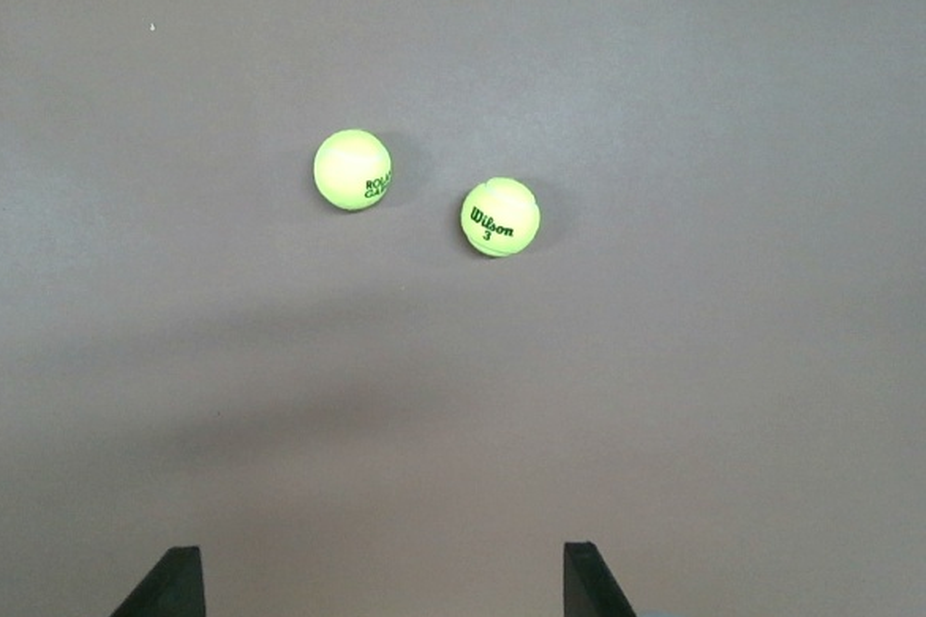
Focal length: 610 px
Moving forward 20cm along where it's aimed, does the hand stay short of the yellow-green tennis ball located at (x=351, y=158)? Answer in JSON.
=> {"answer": true}
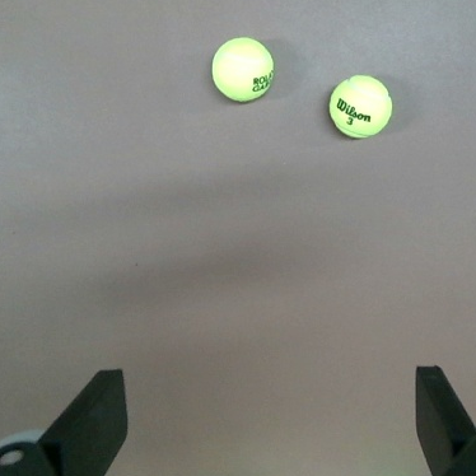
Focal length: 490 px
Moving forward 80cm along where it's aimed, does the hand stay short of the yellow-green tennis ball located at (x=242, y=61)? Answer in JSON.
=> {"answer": false}
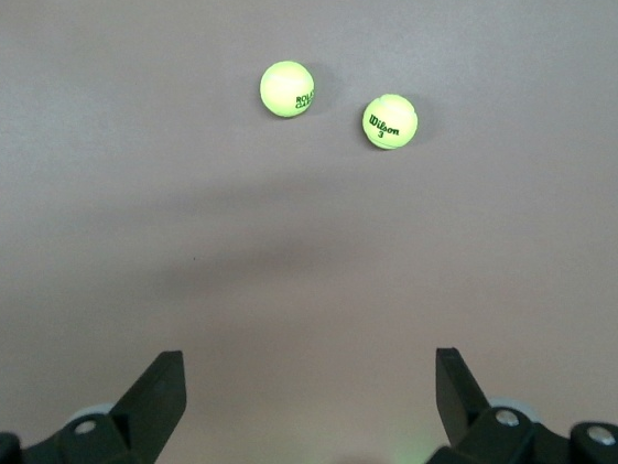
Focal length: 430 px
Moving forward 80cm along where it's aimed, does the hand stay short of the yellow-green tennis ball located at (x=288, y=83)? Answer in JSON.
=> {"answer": false}
